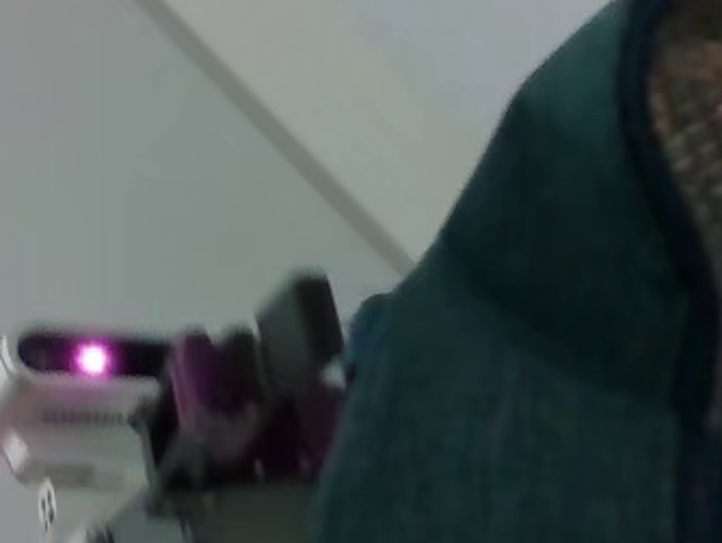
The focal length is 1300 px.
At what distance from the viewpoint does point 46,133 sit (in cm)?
137.2

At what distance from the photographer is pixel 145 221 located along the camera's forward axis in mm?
1370

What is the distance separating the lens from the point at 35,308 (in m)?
1.36

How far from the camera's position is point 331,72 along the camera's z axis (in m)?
1.13

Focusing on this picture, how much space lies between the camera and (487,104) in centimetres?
93.0

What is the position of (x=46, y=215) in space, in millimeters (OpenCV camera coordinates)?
(-331, -59, 1368)

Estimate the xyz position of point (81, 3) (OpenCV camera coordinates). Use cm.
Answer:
(-29.3, -28.0, 137.9)

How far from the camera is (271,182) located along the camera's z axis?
4.513 feet

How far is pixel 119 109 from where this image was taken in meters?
1.38

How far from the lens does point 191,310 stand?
1.37 meters

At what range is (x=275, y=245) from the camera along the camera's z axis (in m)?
1.37

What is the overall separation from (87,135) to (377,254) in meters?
0.33

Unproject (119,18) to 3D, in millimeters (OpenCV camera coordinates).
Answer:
(-253, -265, 1379)
